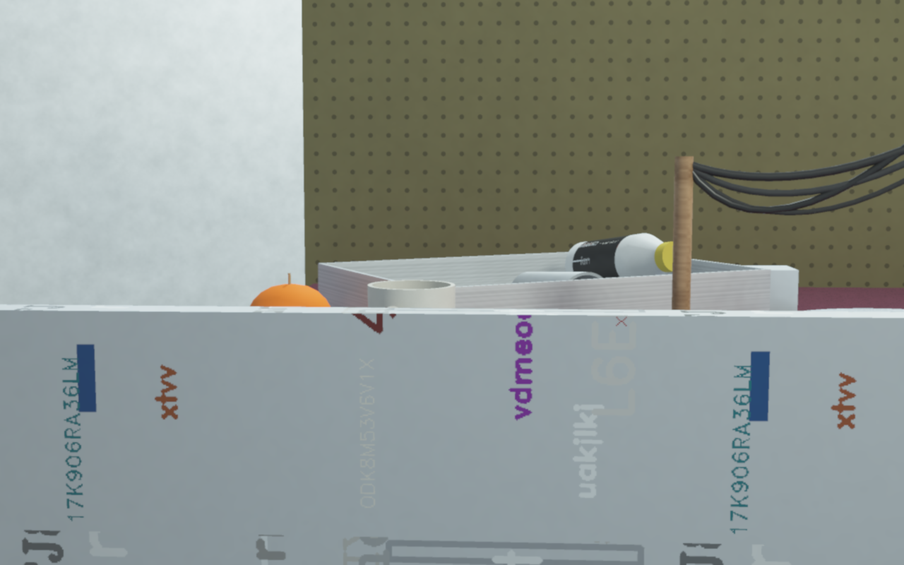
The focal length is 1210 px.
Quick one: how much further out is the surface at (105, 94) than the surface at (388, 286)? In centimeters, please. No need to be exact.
231
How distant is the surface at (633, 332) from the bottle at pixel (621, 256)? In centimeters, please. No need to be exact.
68
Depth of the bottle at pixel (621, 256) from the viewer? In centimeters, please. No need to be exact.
122
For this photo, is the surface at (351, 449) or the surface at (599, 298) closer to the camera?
surface at (351, 449)
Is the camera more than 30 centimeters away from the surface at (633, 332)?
Yes.
